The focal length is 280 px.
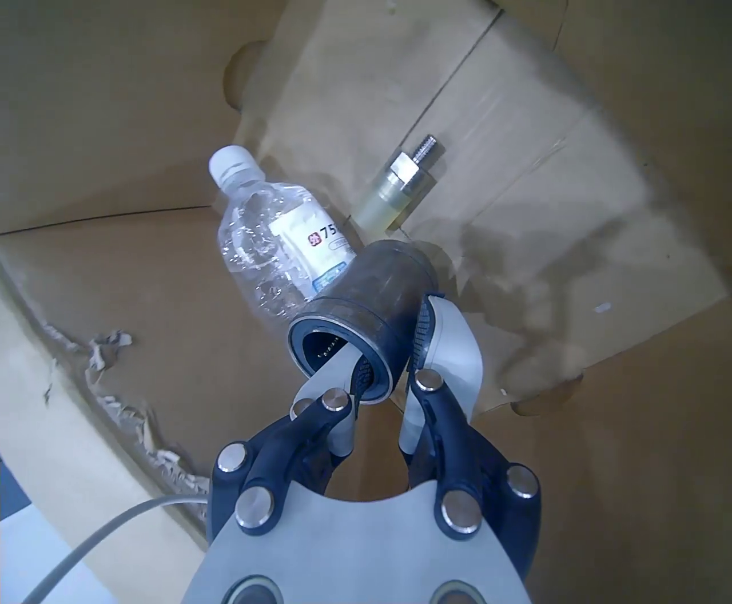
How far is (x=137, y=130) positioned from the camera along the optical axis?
0.528 feet

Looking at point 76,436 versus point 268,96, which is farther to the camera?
point 268,96

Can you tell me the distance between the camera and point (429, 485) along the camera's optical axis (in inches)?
2.50

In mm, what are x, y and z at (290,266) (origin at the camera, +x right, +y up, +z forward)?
(-46, 26, 192)

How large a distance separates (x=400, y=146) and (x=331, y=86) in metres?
0.061

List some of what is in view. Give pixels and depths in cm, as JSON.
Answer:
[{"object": "dark cylinder", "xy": [366, 285], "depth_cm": 13.5}]

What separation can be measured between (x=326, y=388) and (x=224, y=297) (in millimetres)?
158

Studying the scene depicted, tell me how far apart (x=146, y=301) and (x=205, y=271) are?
5.0 centimetres

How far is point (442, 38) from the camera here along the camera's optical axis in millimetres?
133

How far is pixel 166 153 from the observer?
0.616ft

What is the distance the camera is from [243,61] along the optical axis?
174 millimetres

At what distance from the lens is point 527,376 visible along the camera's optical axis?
0.593 feet

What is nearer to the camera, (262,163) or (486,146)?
(486,146)

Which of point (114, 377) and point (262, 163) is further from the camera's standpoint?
point (262, 163)

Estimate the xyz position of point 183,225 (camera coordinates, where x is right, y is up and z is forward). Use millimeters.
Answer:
(-147, 68, 231)

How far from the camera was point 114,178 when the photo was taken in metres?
0.173

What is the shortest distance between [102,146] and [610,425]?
30.8 cm

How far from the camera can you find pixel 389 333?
4.76 inches
